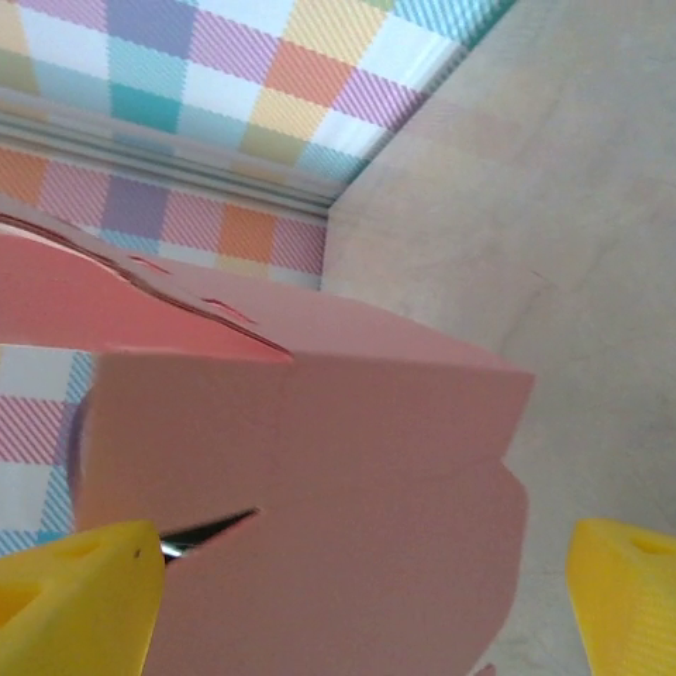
(1) What's the spacing between the jaw tips and the paper box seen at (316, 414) in cm?
Solution: 5.1 centimetres
